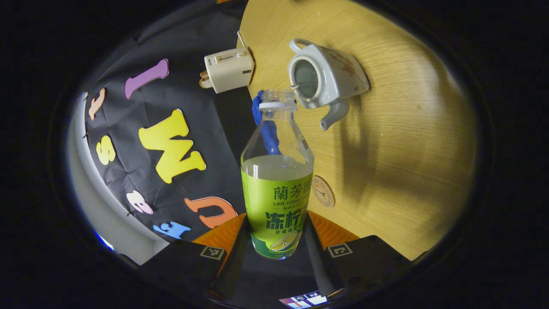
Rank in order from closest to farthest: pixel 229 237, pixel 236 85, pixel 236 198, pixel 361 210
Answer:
1. pixel 229 237
2. pixel 361 210
3. pixel 236 85
4. pixel 236 198

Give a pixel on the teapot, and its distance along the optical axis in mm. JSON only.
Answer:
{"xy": [326, 77], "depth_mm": 82}

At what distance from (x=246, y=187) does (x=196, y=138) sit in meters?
0.563

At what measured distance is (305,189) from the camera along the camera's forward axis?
0.101 m

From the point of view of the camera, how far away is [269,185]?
9.1 cm

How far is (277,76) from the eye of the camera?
26.7 centimetres

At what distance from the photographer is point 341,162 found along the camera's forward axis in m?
0.212

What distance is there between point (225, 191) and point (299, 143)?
0.644 m

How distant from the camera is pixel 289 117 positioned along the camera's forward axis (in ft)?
0.333

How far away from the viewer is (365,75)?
0.094m

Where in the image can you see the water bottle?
(276, 189)

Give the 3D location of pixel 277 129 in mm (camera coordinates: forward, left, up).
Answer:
(98, -2, 24)

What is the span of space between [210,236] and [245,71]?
44.9 cm

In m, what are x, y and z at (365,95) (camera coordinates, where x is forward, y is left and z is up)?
(0.112, -0.100, 0.078)

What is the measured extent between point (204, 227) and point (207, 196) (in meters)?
0.286

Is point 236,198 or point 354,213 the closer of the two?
point 354,213

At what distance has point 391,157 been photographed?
11.4 cm

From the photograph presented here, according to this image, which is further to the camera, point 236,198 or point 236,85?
point 236,198

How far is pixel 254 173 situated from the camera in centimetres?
9.4

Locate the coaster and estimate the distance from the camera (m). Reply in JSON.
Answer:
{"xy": [323, 192], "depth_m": 0.309}
